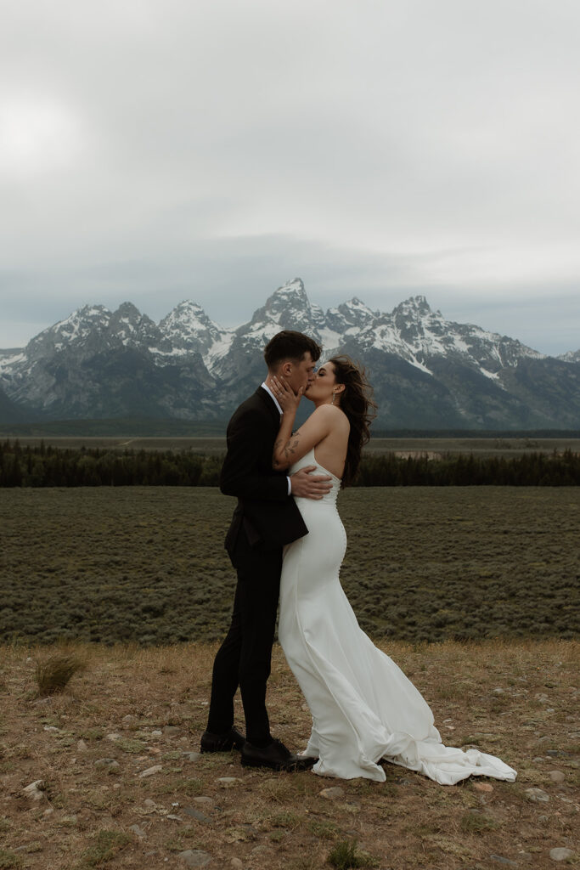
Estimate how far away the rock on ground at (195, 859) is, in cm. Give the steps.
Opposite edges: (178, 857), (211, 858)
True size: about 17.3 cm
Size in pixels = sqrt((211 - 178)^2 + (858 - 857)^2) = 33 px
Focal length: about 700 px
Depth = focal length * true size / size in pixels = 700 * 17.3 / 33 = 367.0 cm
